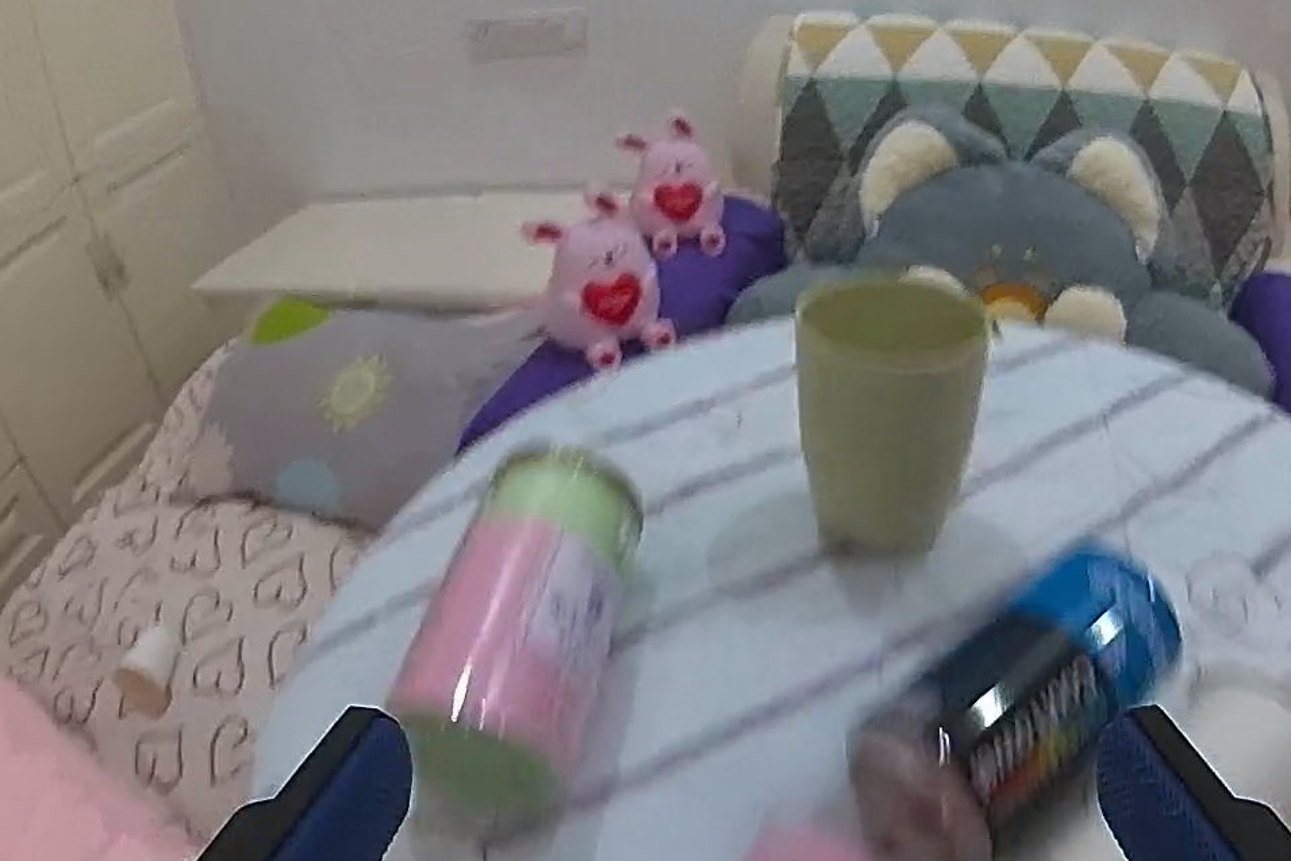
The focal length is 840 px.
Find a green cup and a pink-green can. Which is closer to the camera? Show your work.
Green cup: pixel (890, 435), depth ≈ 32.5 cm
Pink-green can: pixel (492, 698), depth ≈ 24.0 cm
Depths: 24.0 < 32.5
Closer to the camera: pink-green can
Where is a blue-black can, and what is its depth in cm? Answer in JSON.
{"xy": [957, 765], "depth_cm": 21.8}
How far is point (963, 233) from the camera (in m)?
0.90
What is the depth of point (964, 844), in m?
0.22
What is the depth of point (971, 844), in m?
0.22
